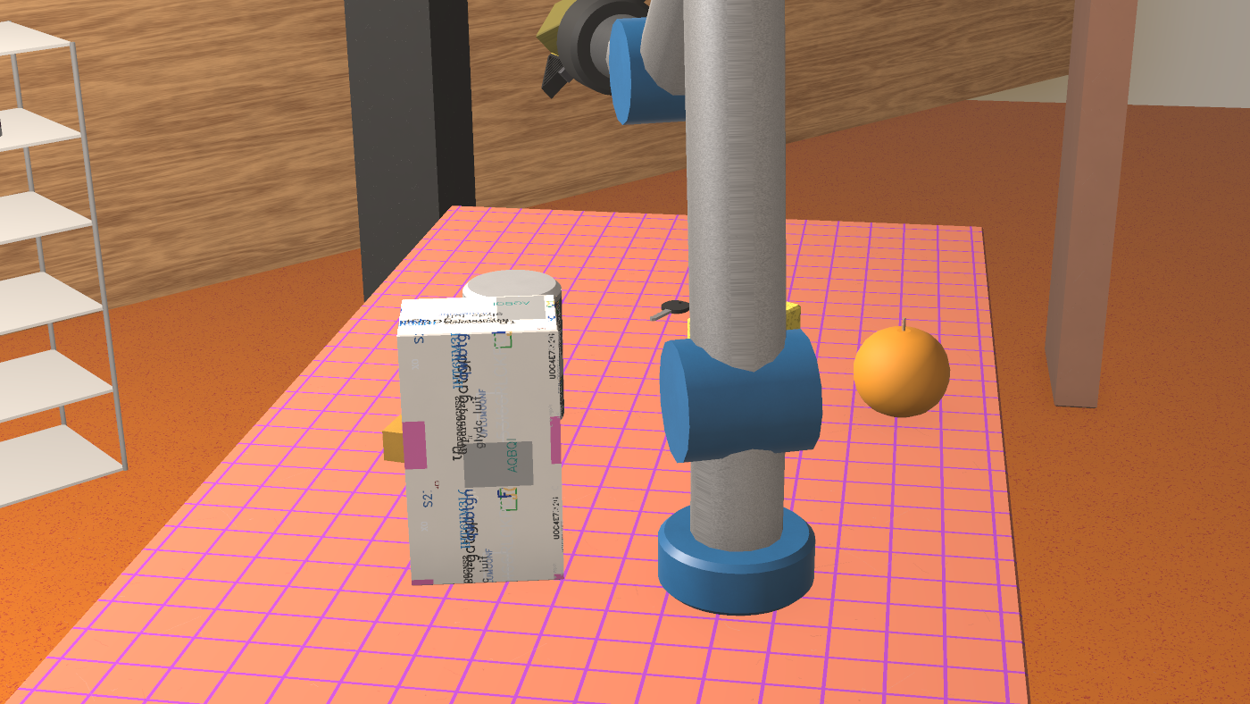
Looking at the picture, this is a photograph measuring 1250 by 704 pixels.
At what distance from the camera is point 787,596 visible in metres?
1.047

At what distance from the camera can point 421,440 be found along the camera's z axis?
104.7cm

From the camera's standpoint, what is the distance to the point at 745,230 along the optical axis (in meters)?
0.985

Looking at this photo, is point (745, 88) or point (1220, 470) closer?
point (745, 88)

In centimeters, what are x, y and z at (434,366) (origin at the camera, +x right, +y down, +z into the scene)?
(-11.4, 0.9, 103.0)

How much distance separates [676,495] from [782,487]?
0.158m

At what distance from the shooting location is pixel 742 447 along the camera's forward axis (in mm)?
1019

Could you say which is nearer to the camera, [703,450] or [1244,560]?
[703,450]

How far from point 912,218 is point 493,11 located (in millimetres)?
1194

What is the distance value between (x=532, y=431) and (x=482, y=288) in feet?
0.828

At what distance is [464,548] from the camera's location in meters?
1.076

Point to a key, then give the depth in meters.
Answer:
(671,309), 1.543 meters

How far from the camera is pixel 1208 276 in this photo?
4000 millimetres

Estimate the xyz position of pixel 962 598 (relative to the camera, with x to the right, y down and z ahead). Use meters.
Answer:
(0.209, 0.152, 1.064)

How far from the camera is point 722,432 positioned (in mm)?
1007

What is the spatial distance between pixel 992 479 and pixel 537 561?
1.139 ft

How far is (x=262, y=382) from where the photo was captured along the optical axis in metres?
3.439

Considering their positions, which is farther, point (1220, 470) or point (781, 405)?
point (1220, 470)
